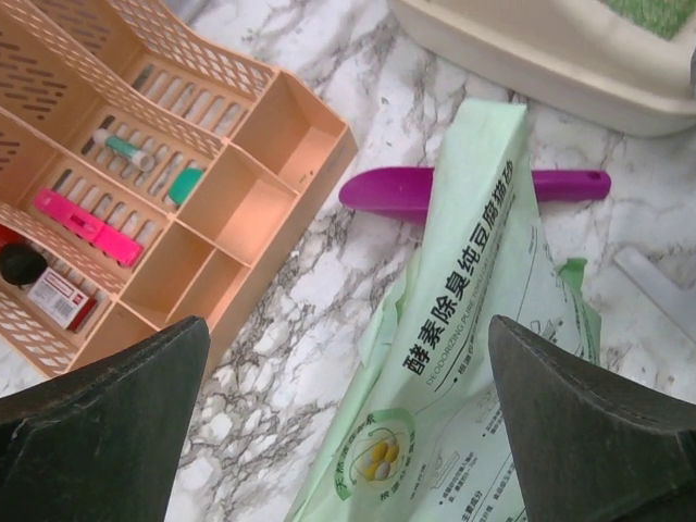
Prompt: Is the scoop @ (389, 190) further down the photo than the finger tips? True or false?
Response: false

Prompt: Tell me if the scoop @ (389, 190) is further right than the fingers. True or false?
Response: true

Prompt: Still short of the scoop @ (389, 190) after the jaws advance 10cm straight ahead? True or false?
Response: true

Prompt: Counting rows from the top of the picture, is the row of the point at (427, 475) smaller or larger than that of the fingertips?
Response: larger

